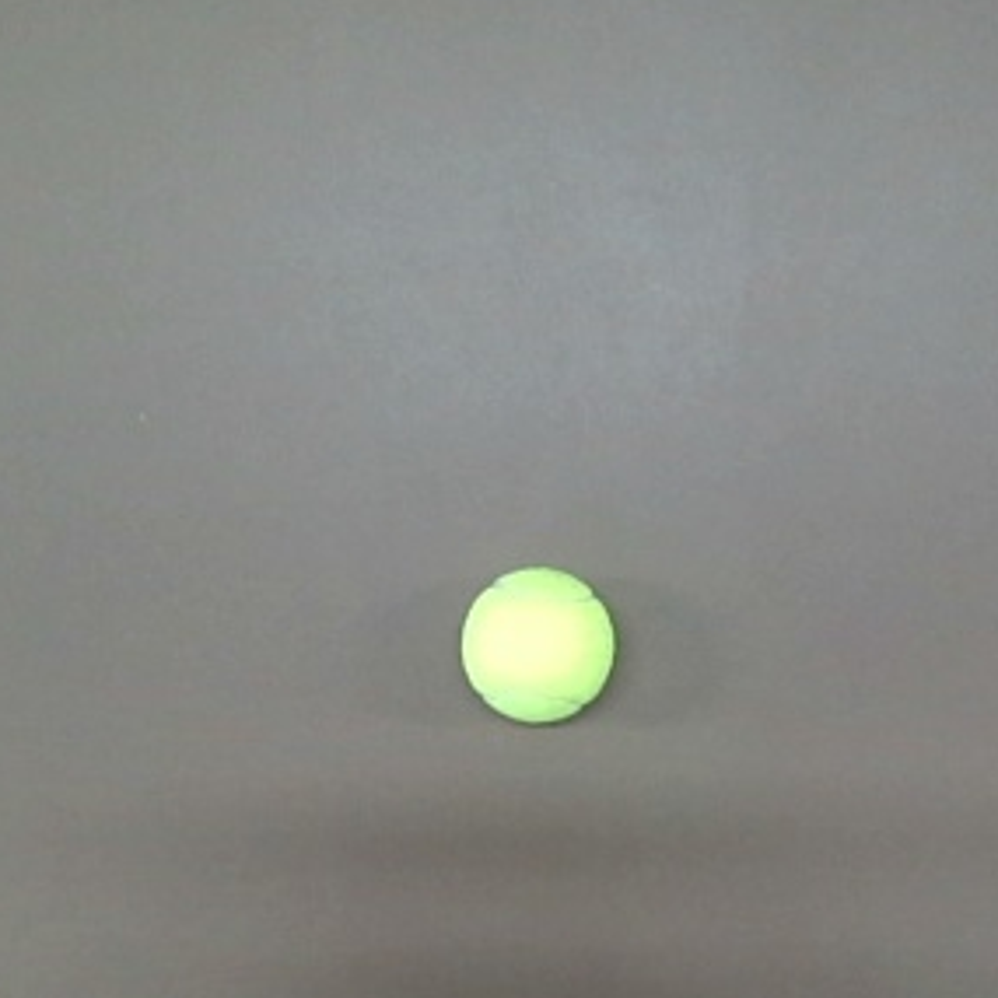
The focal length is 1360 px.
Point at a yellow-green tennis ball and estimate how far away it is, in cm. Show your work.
Position in the image: (537, 635)
Opposite edges: (485, 592), (592, 699)
Span in the image = √((592 - 485)² + (699 - 592)²) = 151 px
Actual span ≈ 6.4 cm
Distance from the camera = focal length × actual span / span in the image = 1360 × 6.4 / 151 = 57.6 cm
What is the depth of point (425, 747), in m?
0.63
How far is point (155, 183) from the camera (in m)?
0.59
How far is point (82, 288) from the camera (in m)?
0.60
